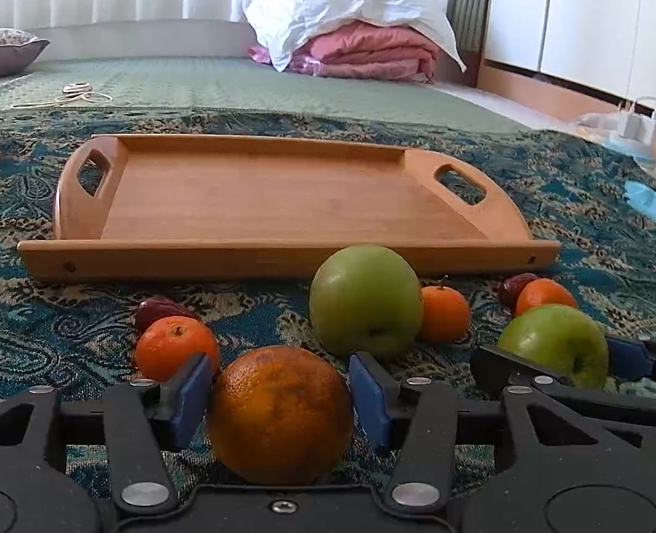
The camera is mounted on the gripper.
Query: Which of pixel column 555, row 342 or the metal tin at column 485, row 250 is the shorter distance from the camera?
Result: Not found.
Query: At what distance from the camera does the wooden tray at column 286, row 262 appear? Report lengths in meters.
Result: Around 0.273 m.
